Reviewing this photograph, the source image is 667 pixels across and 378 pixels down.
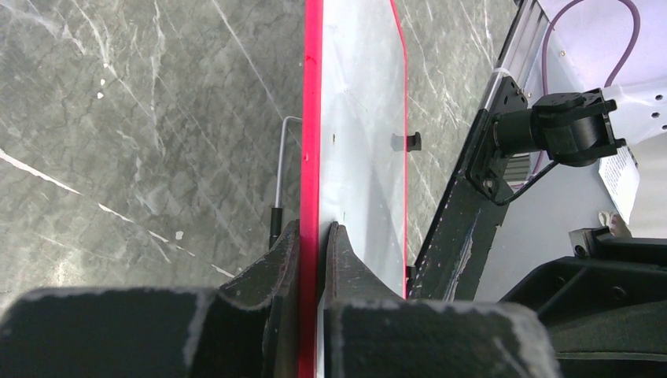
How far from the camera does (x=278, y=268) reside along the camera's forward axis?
0.093m

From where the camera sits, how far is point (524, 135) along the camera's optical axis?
1.530 ft

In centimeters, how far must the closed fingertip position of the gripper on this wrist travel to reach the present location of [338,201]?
1.6

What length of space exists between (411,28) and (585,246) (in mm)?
358

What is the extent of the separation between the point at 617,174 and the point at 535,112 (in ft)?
1.667

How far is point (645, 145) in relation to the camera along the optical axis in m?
0.873

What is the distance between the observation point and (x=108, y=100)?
0.257 m

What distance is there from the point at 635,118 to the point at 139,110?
50.0cm

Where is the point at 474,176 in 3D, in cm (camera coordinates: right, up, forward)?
(20.1, 2.0, 47.8)

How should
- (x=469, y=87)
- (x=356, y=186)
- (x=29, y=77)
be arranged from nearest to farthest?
(x=356, y=186) → (x=29, y=77) → (x=469, y=87)

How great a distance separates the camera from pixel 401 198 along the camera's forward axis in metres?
0.327

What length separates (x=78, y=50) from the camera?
0.247 meters

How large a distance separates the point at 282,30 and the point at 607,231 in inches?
12.23

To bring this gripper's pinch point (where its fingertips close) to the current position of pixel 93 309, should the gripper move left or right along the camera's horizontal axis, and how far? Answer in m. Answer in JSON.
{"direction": "left", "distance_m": 0.018}

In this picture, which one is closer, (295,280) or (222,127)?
(295,280)

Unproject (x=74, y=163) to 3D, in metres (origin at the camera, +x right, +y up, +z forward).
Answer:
(-0.188, 0.020, 0.244)

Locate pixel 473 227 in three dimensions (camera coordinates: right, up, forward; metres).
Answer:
(0.201, -0.051, 0.483)

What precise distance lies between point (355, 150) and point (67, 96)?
0.218m

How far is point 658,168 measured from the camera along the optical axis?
35.53 inches

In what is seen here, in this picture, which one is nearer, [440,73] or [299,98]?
[299,98]

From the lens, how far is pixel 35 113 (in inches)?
9.19

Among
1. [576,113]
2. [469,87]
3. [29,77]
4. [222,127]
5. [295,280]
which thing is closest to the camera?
[295,280]

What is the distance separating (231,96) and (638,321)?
12.02 inches

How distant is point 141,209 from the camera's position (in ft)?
0.873

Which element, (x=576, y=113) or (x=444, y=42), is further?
(x=444, y=42)

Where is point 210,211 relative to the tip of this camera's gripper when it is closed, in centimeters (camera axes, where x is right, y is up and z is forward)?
(-10.0, 0.0, 14.5)

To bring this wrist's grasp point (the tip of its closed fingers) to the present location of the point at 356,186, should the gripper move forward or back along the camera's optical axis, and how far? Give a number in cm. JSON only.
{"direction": "forward", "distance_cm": 3.4}
